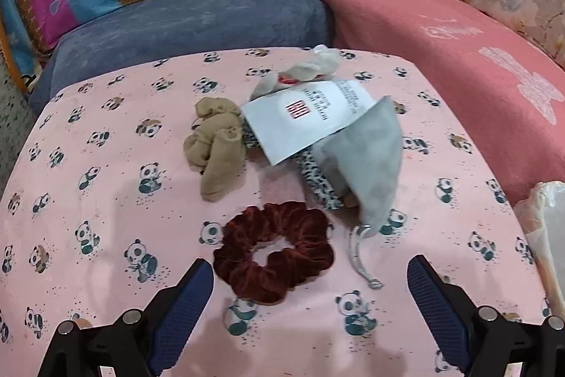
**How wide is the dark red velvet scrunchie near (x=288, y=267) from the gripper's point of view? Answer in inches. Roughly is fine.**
3

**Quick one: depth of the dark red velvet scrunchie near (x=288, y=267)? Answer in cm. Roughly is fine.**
17

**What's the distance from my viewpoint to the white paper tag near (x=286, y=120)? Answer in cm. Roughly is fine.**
21

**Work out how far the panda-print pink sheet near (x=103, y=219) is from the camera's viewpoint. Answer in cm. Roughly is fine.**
19

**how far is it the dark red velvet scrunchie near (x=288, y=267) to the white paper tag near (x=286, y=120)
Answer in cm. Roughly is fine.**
11

